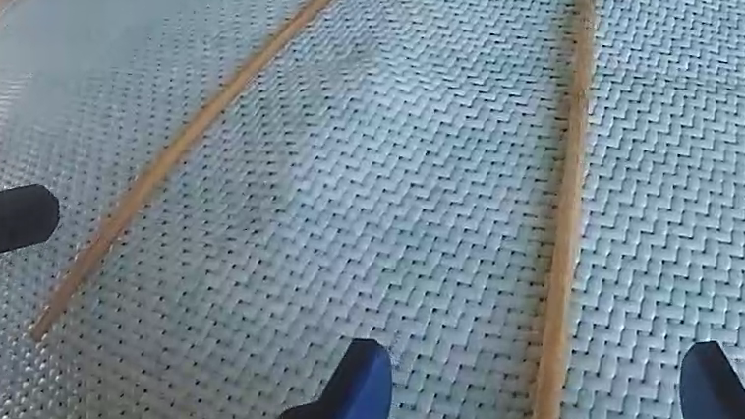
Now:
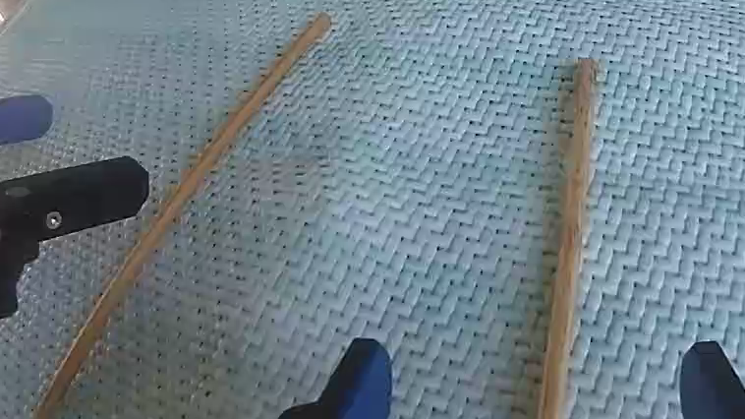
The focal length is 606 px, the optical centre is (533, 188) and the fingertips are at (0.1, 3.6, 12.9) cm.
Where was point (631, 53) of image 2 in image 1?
out of view
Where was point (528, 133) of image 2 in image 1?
[539, 41]
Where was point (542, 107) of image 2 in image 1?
[551, 24]
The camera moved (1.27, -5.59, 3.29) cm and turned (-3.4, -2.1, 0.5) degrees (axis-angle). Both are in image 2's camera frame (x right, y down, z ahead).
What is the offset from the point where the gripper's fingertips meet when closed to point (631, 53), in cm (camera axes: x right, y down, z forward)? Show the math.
Same point in image 1: out of view, so can't triangulate
Depth by eye ≈ 22.0 cm
Right of the camera ≈ 3.7 cm
Down from the camera ≈ -5.0 cm
From the fingertips = (right, down, depth) - fingertips = (3.7, -5.0, 22.0) - (0.1, 3.6, 12.9) = (3.6, -8.6, 9.1) cm
Would closing now pinch that exact spot? no
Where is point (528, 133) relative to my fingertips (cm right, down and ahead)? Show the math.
Same point in image 1: (539, 41)
Lens distortion: small
With the camera's turn undone = (539, 41) rotated by (3.4, 2.1, -0.5) degrees = (560, 2)
Shift in y = 2 - 133 = -131 px
Pixels from centre = 2 - 188 = -186 px
Depth = (focal length * move down - pixels from centre * move ahead) / shift = (606 * (-5.59) - (-186) * 3.29) / (-131) = (-3387.54 - (-611.94)) / (-131) = -2775.6 / (-131) = 21.2 cm
Right of the camera = (x - centre x) * depth / focal length = (528 - 533) * 21.2 / 606 = -0.2 cm
Down from the camera = (y - centre y) * depth / focal length = (133 - 188) * 21.2 / 606 = -1.9 cm
From the fingertips = (right, down, depth) - fingertips = (-0.2, -1.9, 21.2) - (0.1, 3.6, 12.9) = (-0.3, -5.5, 8.3) cm
Would closing now pinch that exact spot? no
